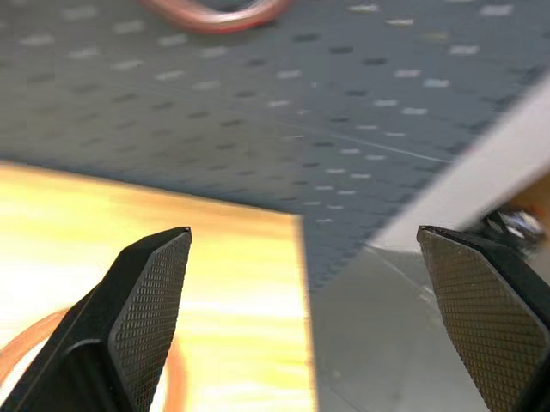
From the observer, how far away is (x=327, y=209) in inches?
13.30

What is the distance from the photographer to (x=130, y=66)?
209mm

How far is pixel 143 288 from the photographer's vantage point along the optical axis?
0.227 ft

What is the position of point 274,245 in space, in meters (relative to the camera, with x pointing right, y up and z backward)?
(0.003, -0.037, -0.320)

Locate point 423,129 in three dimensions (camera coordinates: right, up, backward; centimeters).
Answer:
(11.6, 5.9, -25.8)

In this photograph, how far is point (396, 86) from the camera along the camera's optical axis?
0.739ft

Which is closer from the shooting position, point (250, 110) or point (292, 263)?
point (250, 110)

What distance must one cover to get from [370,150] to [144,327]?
0.243 m

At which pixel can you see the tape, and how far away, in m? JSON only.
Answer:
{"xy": [21, 351], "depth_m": 0.207}

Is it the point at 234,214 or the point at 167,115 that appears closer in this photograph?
the point at 167,115

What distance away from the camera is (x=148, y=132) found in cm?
25.2

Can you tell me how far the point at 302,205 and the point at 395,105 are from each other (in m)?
0.129

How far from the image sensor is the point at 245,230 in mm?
318

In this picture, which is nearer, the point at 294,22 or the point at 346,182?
the point at 294,22

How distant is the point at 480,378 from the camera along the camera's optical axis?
75 mm

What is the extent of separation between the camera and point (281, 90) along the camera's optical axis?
22.3 centimetres

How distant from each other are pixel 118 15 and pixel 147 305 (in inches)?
7.08

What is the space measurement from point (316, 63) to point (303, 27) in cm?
2.6
